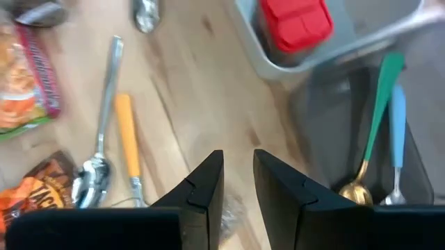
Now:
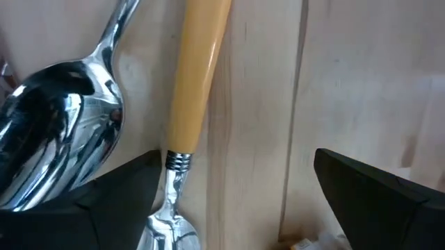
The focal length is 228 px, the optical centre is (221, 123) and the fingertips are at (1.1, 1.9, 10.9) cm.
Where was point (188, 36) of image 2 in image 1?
[124, 139]
